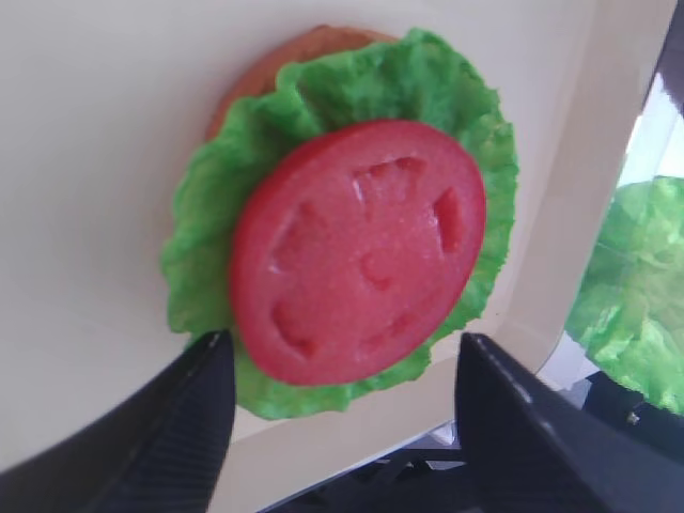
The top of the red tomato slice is 3.4 cm above the table.
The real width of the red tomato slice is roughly 7.7 cm.
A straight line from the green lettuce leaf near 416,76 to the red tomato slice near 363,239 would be 4.4 cm long.
